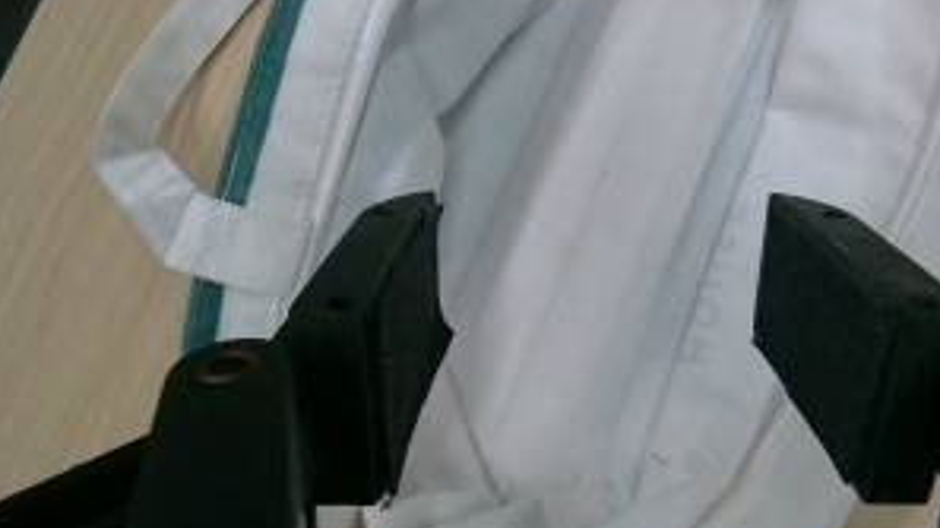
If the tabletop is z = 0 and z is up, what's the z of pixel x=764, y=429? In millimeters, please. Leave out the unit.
32
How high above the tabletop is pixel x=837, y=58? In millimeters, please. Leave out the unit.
27
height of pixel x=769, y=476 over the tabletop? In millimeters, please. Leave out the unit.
35
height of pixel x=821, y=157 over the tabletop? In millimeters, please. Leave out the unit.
18
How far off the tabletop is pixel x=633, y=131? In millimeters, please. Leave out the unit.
0
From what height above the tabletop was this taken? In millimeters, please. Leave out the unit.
239
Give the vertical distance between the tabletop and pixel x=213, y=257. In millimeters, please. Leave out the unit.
82
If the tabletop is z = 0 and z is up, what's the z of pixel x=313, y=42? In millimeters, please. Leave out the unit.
87
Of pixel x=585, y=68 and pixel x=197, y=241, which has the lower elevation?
pixel x=585, y=68
